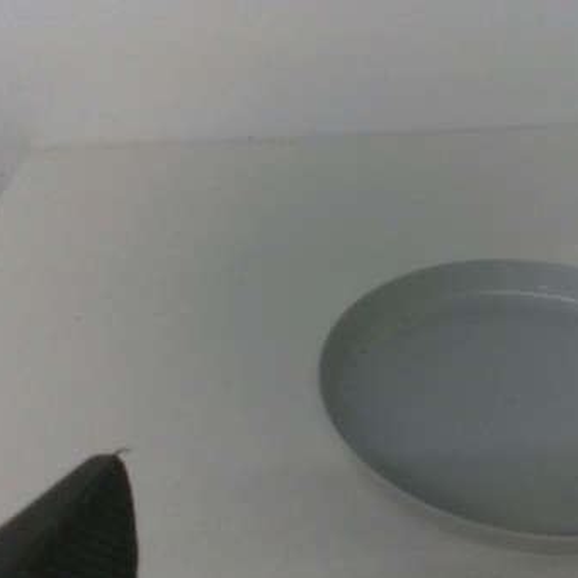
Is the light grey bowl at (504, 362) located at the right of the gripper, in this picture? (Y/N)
Y
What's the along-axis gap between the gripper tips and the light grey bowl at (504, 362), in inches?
Approximately 9.3 inches.
